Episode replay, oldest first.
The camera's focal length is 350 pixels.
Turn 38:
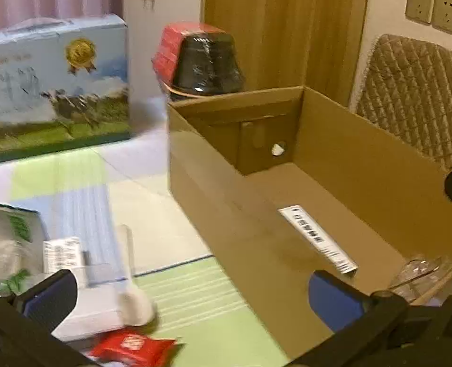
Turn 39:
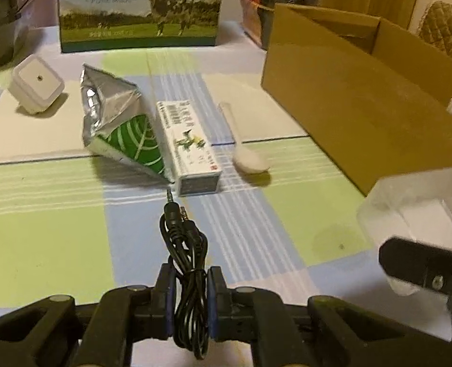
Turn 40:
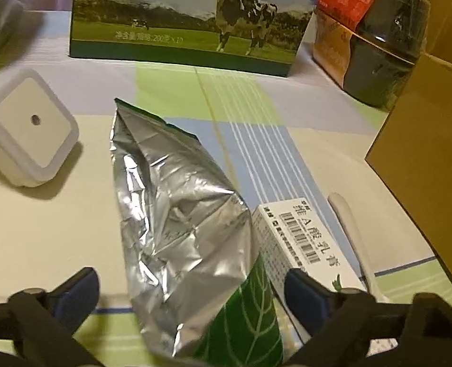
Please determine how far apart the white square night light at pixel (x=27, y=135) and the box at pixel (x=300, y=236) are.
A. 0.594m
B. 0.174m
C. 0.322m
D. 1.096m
B
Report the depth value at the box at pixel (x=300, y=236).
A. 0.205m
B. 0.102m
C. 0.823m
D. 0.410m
A
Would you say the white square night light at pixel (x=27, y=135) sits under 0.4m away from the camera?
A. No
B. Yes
B
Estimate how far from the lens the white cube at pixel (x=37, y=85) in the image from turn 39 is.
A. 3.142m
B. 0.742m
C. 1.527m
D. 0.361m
D
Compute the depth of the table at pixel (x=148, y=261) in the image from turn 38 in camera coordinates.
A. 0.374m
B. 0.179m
A
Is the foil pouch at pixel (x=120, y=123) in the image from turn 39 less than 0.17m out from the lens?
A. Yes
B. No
B
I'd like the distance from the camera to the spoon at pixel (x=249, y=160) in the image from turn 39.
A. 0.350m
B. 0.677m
A
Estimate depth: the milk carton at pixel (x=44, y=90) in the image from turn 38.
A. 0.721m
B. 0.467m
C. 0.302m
B
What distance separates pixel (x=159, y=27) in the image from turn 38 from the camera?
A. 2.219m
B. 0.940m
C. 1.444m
B
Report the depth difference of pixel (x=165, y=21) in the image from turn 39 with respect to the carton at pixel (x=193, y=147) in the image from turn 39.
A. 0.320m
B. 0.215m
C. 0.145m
B
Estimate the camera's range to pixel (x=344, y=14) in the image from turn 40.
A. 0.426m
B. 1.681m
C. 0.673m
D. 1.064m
A
